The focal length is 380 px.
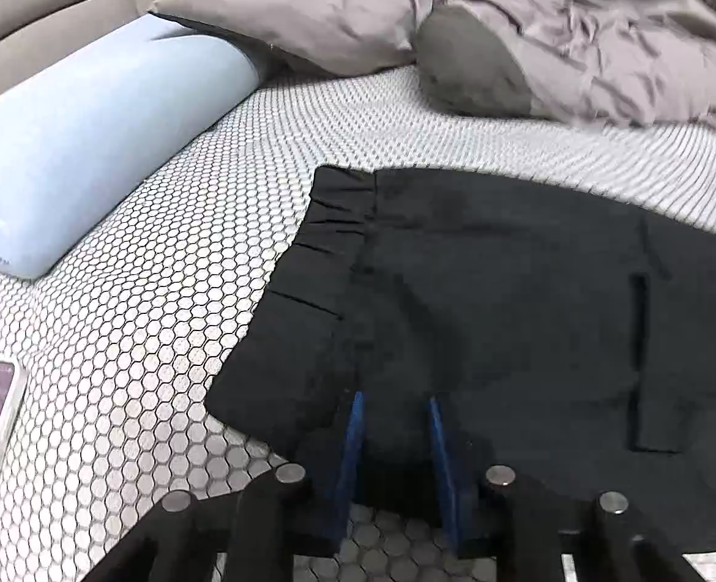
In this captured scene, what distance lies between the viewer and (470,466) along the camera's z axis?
0.077 meters

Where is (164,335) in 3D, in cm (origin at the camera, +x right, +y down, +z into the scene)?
(-10.5, 2.3, 18.3)

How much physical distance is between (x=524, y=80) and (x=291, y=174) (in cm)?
24.5

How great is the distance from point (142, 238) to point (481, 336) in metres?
0.243

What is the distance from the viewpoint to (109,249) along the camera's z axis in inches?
9.65

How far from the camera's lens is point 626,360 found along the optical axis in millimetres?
118

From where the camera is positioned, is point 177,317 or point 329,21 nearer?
point 177,317

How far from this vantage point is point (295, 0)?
363mm

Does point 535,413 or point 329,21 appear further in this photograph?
point 329,21

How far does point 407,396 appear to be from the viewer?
122 mm

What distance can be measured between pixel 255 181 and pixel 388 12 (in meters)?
0.292

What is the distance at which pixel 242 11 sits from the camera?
0.358 meters

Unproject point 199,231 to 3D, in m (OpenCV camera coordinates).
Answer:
(-0.110, -0.042, 0.243)

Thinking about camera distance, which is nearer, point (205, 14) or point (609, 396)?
point (609, 396)

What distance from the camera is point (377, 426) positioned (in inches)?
4.60

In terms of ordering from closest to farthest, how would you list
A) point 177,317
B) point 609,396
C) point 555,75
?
point 609,396 → point 177,317 → point 555,75

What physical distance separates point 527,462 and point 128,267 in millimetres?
257

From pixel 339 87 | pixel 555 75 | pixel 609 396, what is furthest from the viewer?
pixel 339 87

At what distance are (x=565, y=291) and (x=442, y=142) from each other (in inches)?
8.38

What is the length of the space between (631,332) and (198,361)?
19.7 cm

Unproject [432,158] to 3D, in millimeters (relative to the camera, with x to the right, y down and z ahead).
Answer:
(59, -109, 290)

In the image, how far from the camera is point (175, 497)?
0.213 feet

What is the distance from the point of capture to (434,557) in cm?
10.0
